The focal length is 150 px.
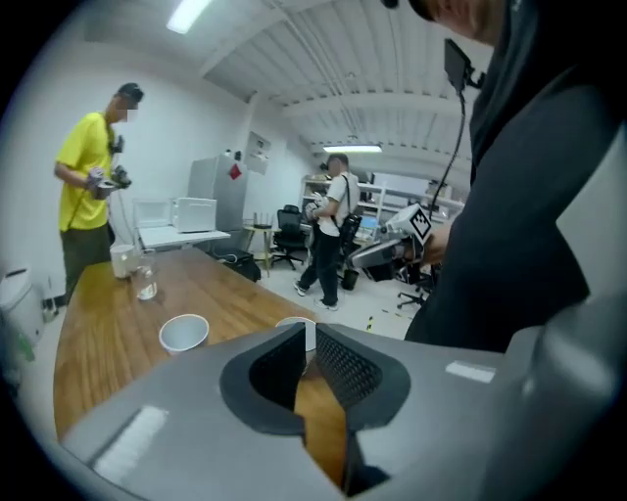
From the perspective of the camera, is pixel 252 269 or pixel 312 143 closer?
pixel 252 269

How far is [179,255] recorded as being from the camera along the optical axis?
1.869 ft

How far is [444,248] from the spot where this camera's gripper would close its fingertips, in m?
0.302

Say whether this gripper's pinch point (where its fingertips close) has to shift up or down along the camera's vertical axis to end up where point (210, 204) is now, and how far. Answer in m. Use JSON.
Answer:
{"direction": "up", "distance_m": 0.396}

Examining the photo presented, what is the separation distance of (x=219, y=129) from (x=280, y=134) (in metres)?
1.178

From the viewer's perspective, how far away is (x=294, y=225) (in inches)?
109.40

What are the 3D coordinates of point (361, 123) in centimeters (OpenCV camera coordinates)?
(89.4, -235.9, 220.4)

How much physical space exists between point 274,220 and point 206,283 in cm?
255.6

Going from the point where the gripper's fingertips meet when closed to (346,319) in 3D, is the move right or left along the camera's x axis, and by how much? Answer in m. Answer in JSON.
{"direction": "right", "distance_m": 0.342}

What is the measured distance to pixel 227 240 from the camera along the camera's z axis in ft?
5.356

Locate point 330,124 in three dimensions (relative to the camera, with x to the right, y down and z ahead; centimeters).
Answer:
(34.8, -250.7, 243.8)

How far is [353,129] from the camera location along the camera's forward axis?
2450 millimetres

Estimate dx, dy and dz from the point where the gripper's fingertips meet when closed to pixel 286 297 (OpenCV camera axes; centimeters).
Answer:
(-32.7, 53.0, 158.8)

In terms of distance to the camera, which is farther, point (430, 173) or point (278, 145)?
point (430, 173)

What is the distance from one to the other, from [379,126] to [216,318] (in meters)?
3.411

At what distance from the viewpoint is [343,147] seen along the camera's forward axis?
2.525 m

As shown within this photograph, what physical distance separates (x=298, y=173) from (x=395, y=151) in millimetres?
2275

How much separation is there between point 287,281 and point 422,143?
11.987ft

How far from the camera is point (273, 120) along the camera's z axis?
206.3cm

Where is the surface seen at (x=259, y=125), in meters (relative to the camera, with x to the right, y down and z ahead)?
(-0.856, -1.961, 1.856)

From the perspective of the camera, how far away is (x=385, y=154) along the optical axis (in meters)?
2.823

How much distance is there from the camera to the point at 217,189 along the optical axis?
1314mm

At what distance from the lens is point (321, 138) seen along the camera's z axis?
304.0cm

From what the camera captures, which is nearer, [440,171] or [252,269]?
[252,269]

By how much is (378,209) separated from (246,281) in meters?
3.003

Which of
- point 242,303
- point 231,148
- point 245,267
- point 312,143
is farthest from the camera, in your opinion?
point 312,143

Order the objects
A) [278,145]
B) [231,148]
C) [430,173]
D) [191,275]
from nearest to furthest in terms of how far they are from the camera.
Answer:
[191,275], [231,148], [278,145], [430,173]
